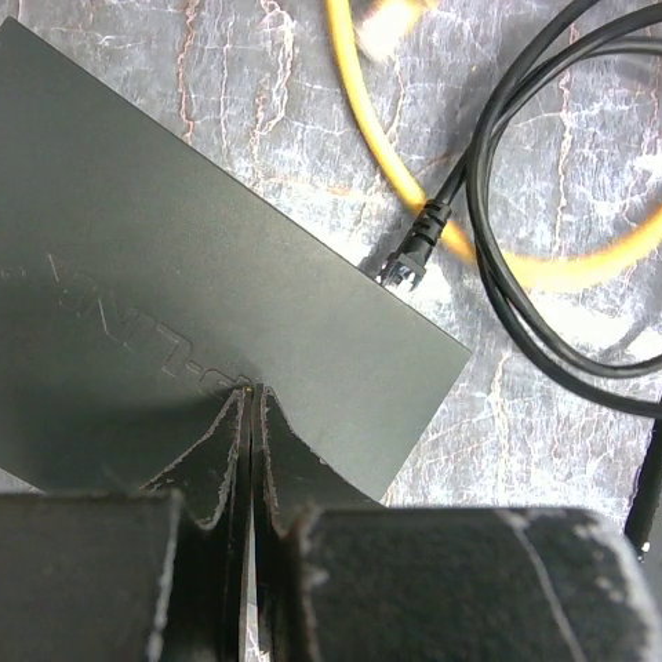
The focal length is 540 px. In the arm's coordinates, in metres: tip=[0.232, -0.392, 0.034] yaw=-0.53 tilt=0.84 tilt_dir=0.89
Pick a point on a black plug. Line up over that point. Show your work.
Black plug: pixel (404, 265)
Where the gripper would land: (237, 385)
Error right in the image ≈ 0.051 m
Error up in the image ≈ 0.038 m
Image right, in the arm's axes = (cos(yaw), sin(yaw)) = (cos(-0.53), sin(-0.53)) = (0.863, -0.506)
Image up, in the arm's axes = (-sin(yaw), cos(yaw)) = (0.506, 0.863)
Move = error right · image right + error up · image up = 0.051 · (0.863, -0.506) + 0.038 · (0.506, 0.863) = (0.063, 0.007) m
New position = tip + move = (0.232, -0.392) + (0.063, 0.007) = (0.295, -0.385) m
Length of the move = √(0.063² + 0.007²) = 0.063 m
Lined up before moving (within 0.02 m)? 0.063 ≥ 0.02, so no
